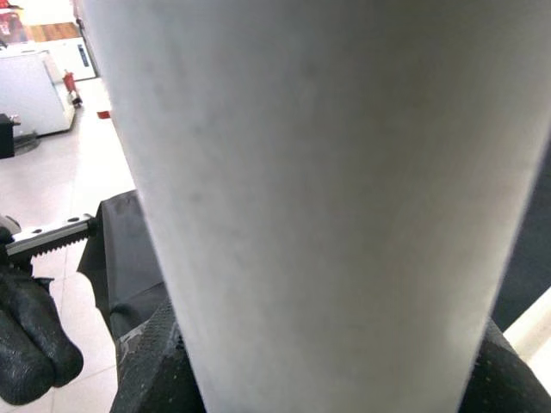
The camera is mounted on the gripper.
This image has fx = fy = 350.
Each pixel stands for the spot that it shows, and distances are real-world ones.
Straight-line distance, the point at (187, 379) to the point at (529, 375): 0.060 m.
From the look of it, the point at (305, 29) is 0.037 m from the camera.
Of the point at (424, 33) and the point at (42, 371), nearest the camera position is the point at (424, 33).
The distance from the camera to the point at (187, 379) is 0.062 m.
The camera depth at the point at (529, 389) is 0.059 m.
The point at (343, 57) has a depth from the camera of 0.038 m.
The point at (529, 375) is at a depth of 0.061 m.
